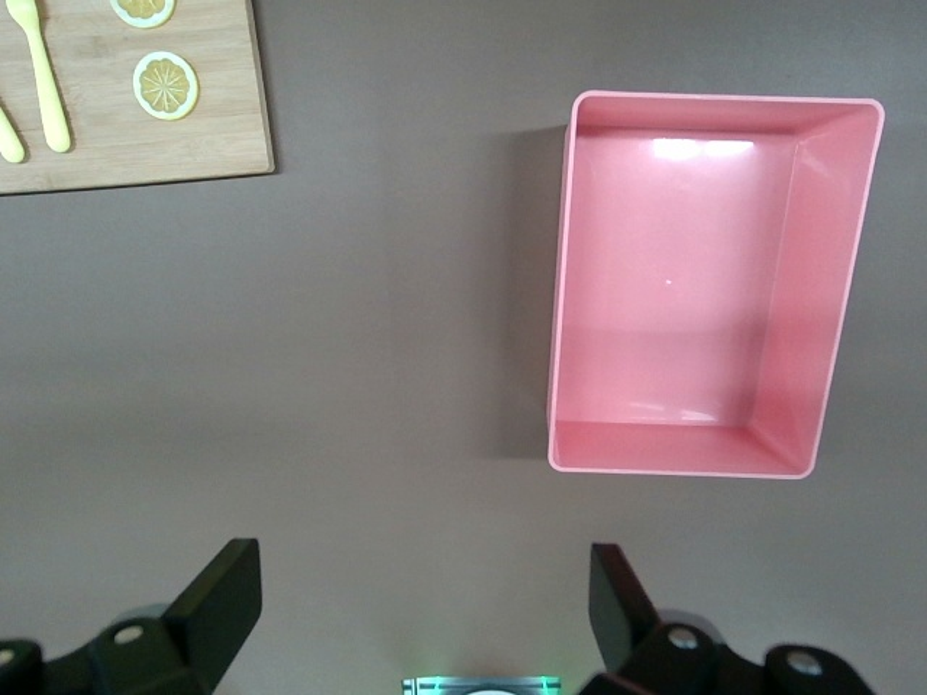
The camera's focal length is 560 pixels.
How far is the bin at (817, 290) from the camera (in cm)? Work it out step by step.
Real size ≈ 32.6 cm
Opposite edges: (701, 475), (726, 97)
Size in the image = sqrt((726 - 701)^2 + (475 - 97)^2) = 379 px
Distance = focal length * real size / size in the image = 560 * 32.6 / 379 = 48.2 cm
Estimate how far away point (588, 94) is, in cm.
42.9
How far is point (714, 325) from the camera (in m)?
0.572
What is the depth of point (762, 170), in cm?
53.2
